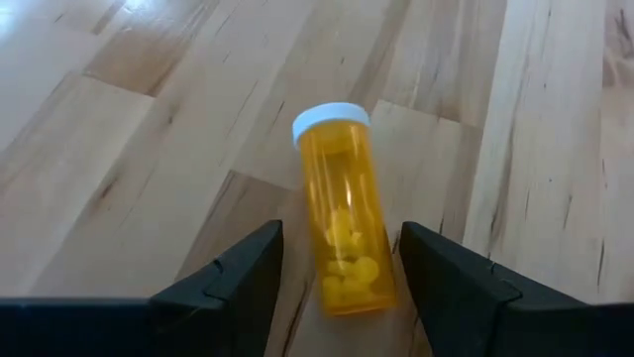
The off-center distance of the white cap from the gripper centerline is 6 mm left.
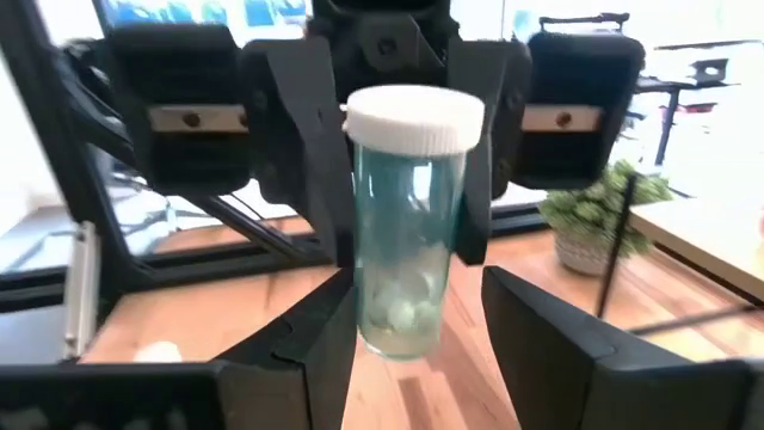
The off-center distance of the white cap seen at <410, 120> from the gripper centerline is 7 mm left.
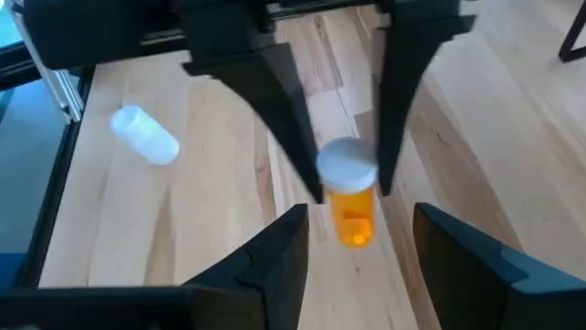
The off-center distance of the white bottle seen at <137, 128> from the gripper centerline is 187 mm left.
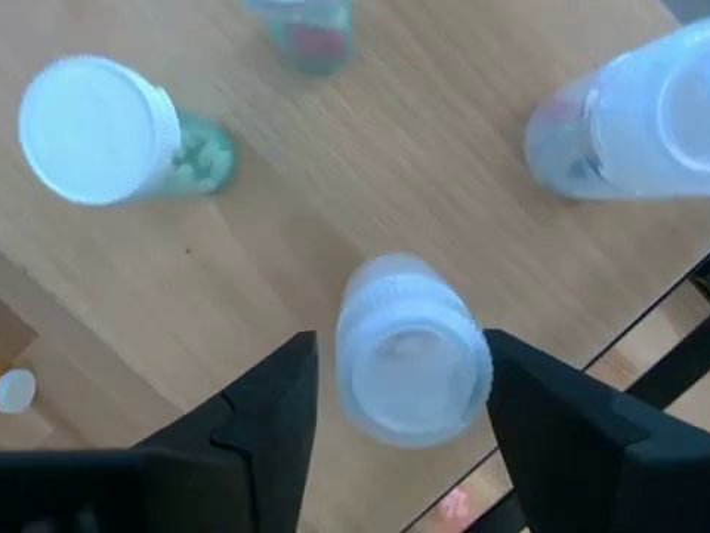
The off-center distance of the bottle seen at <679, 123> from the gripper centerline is 49 mm right.
